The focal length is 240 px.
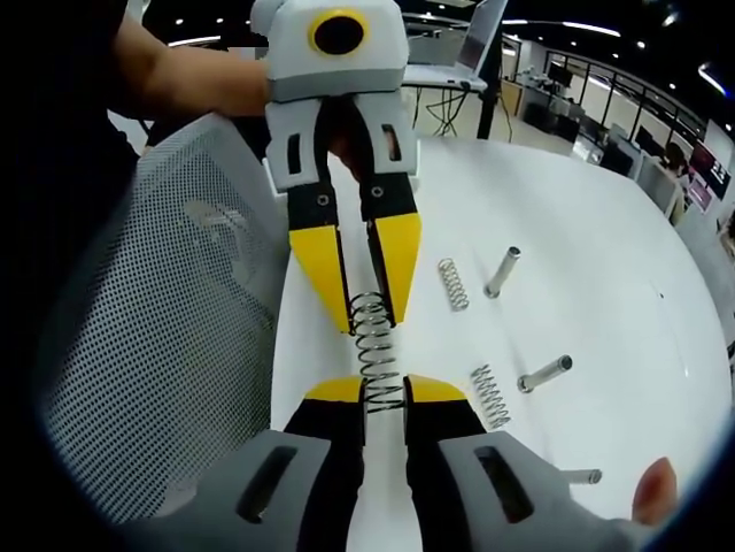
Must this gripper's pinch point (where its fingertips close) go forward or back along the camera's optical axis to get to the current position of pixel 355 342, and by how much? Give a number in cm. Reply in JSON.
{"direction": "forward", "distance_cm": 6.7}

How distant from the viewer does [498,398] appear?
15.5cm

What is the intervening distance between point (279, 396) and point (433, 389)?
13.0 centimetres

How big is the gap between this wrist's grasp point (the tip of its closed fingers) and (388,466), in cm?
7.2

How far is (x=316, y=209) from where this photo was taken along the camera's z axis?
0.102 meters

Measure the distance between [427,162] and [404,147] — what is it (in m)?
0.318

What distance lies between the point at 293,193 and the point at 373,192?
1.46 inches

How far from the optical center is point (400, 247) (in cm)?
10.5

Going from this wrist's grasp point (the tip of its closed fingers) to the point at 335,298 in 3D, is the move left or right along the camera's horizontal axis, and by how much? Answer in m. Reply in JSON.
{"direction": "left", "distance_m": 0.021}

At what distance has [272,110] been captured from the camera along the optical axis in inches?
4.17

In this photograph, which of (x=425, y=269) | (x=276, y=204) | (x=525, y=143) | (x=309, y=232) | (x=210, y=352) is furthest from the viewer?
(x=525, y=143)

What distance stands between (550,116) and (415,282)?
5.373m

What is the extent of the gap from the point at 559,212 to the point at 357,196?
0.333 metres

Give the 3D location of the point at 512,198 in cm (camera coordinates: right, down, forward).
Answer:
(21.4, -11.6, 32.9)

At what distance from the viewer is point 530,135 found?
2.994 metres

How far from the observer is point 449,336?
0.193 meters

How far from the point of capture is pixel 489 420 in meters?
0.145

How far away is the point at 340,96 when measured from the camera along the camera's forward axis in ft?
0.364

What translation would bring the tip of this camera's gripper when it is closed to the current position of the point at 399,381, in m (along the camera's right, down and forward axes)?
(0.013, 0.020, 0.045)

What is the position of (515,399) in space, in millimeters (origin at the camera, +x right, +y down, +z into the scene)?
(111, 102, 153)

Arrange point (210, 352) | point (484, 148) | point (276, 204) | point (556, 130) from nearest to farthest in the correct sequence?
point (210, 352) → point (276, 204) → point (484, 148) → point (556, 130)

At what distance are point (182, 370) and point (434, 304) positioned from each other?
21.9cm

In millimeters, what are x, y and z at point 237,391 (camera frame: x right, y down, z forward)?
(-123, 105, 171)

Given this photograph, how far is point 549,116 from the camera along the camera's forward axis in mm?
3125

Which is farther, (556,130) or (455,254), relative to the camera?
(556,130)

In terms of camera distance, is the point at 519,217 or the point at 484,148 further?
the point at 484,148

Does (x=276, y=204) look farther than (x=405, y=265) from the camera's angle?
Yes
